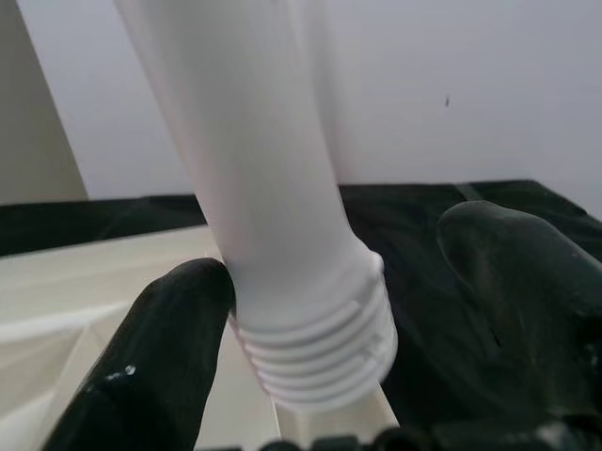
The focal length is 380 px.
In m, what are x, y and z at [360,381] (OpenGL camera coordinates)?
(0.015, -0.041, -0.098)

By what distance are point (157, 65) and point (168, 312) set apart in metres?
0.049

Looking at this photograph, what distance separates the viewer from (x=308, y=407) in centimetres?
10.1

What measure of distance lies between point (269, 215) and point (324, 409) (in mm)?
55

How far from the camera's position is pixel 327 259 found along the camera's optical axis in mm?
93

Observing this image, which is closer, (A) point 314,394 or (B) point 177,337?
(B) point 177,337

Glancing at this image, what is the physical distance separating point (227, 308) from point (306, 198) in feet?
0.106

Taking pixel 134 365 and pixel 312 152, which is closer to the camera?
pixel 134 365

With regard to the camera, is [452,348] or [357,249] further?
[452,348]

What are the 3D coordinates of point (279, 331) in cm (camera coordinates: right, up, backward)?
(-0.6, -2.7, -9.5)

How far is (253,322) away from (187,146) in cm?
4.6

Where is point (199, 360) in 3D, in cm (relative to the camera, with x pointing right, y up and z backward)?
(-2.0, -2.7, -7.4)

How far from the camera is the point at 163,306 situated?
7.2cm

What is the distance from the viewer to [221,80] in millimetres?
75

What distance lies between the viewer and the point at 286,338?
0.308 ft

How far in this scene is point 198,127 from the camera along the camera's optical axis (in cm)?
8.0

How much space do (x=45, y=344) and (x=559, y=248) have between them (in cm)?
26.7

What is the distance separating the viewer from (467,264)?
8.6 cm

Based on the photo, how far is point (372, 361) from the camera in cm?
9.9

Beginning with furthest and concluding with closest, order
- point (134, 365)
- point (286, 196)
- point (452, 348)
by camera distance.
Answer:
point (452, 348)
point (286, 196)
point (134, 365)

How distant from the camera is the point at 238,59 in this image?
0.074 m

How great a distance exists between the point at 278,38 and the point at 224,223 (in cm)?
4.3

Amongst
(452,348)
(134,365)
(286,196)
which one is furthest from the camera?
(452,348)
